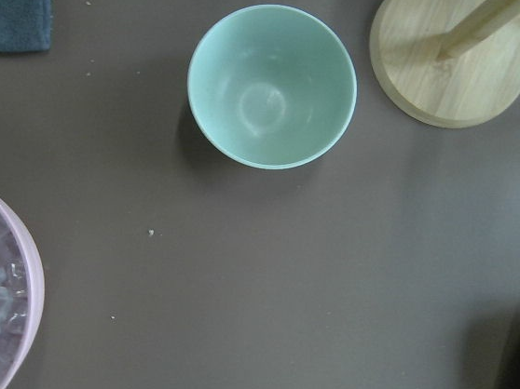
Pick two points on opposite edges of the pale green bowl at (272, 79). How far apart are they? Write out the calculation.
Real span ~ 13.3 cm
Opposite edges: (188, 87), (356, 87)
Span in pixels = 356 - 188 = 168 px
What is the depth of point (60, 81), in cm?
39.7
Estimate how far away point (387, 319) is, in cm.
38.3
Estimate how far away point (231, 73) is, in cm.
37.7
